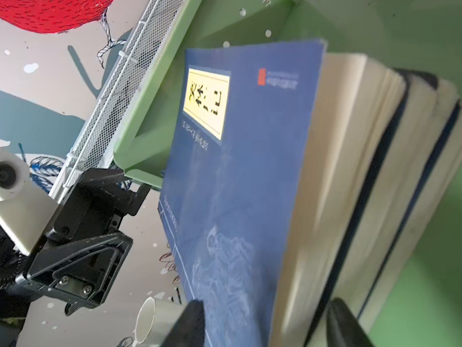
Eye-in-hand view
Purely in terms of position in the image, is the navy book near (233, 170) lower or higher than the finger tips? Higher.
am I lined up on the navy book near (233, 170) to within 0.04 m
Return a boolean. True
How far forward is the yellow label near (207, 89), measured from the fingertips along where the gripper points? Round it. 10 cm.
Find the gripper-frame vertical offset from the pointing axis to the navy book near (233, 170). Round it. 2 cm up.
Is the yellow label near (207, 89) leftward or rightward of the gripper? Left.
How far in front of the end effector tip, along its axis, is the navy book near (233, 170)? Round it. 5 cm.
